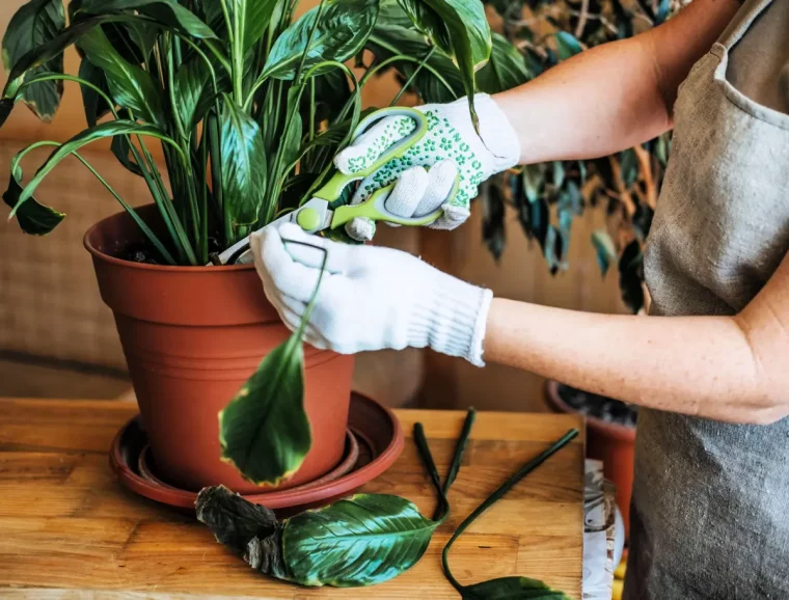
Give me a length estimate for the pot saucer at (303, 496). (in cm) A rough figure will do. Format: JSON
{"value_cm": 25}
check: width of the white gardening glove at (369, 296) < 4 cm? Format: JSON
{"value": false}
Edge to edge, how wide is the glove with green pattern at (432, 162), in cm? A rough figure will do. Format: JSON
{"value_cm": 11}
What size is the terracotta plastic pot at (205, 357) along its longest edge, in cm? A rough figure will do. Format: JSON
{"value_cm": 27}
Need depth of the pruning shears from the camera. (in cm) A rough figure will do. Format: JSON
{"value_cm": 107}
Next: the glove with green pattern at (432, 162) or the white gardening glove at (369, 296), which is closer to the camera? Format: JSON
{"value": "white gardening glove"}
I need the length of the pruning shears. (in cm) A rough figure will do. Format: JSON
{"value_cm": 20}
